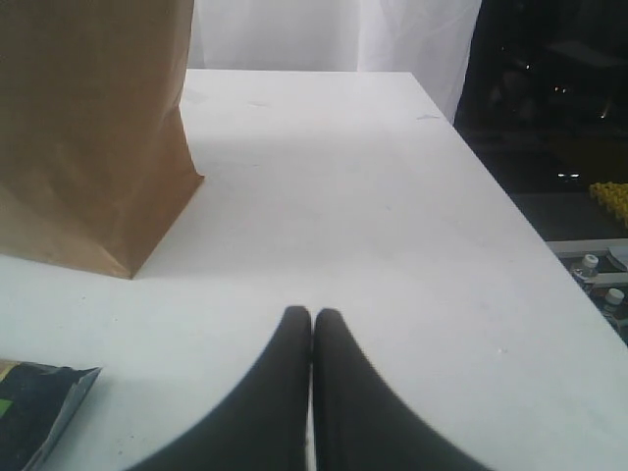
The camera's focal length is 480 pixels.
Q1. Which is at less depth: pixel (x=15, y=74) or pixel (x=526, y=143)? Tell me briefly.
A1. It's pixel (x=15, y=74).

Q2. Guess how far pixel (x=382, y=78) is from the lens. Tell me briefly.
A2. Somewhere near 68 centimeters.

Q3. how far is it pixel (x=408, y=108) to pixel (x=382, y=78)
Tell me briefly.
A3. That's roughly 10 centimeters.

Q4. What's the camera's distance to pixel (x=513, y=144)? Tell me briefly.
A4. Maybe 200 centimeters.

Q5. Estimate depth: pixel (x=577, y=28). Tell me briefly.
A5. It's about 198 centimeters away.

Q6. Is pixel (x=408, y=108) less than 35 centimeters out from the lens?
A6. no

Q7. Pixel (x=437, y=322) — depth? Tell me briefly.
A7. Depth: 33 centimeters.

